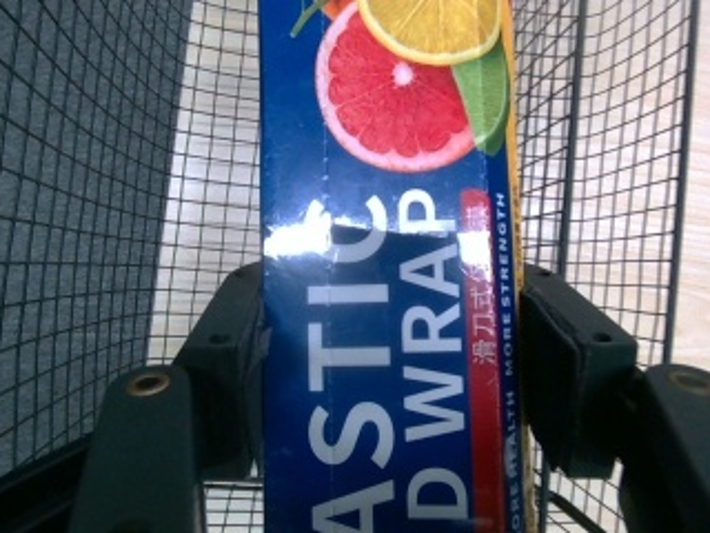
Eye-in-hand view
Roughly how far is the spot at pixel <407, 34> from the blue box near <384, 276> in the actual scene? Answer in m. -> A string stretched from the spot at pixel <407, 34> to the blue box near <384, 276> would measure 0.043 m.
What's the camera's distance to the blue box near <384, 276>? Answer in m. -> The estimated depth of the blue box near <384, 276> from the camera is 0.083 m.
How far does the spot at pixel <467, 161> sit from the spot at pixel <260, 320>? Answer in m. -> Straight-line distance, the spot at pixel <260, 320> to the spot at pixel <467, 161>: 0.045 m.
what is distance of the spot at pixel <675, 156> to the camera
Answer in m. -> The estimated depth of the spot at pixel <675, 156> from the camera is 0.352 m.
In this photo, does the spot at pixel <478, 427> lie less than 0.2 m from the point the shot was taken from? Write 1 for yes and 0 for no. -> 1
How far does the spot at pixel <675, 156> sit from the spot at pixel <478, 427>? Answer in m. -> From the spot at pixel <478, 427> to the spot at pixel <675, 156> it is 0.360 m.
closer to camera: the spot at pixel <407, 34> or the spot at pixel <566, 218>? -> From the camera's viewpoint, the closer of the spot at pixel <407, 34> and the spot at pixel <566, 218> is the spot at pixel <407, 34>.
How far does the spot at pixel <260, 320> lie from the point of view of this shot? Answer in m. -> The image puts the spot at pixel <260, 320> at a depth of 0.083 m.
